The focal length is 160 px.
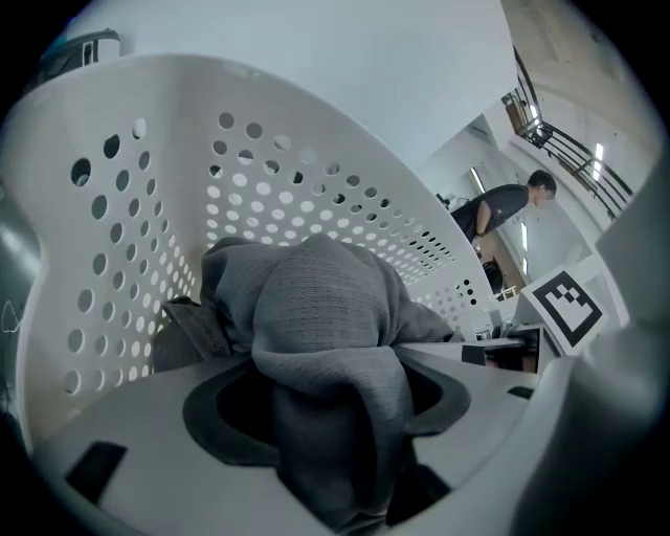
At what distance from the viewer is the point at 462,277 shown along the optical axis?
0.190 metres

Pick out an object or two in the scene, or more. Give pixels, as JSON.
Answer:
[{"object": "grey garment", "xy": [324, 314]}, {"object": "person", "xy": [503, 209]}, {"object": "basket wall", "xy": [158, 190]}]

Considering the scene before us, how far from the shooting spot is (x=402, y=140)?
2.760ft

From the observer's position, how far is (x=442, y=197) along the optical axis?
3.934 meters

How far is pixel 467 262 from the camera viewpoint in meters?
0.182

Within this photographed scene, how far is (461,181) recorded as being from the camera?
338.4 cm

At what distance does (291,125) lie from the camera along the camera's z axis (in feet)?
0.255

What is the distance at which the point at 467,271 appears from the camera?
0.602 ft

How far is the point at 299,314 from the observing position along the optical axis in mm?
78
